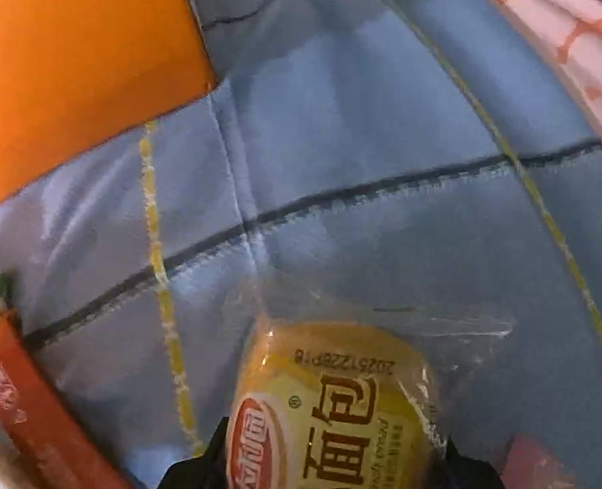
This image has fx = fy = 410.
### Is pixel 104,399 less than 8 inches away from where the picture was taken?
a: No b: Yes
b: Yes

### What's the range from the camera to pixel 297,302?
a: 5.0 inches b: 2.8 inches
a: 5.0 inches

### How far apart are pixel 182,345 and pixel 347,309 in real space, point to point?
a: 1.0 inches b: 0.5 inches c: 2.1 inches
c: 2.1 inches

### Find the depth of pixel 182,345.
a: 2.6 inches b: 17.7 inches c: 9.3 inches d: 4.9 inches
d: 4.9 inches

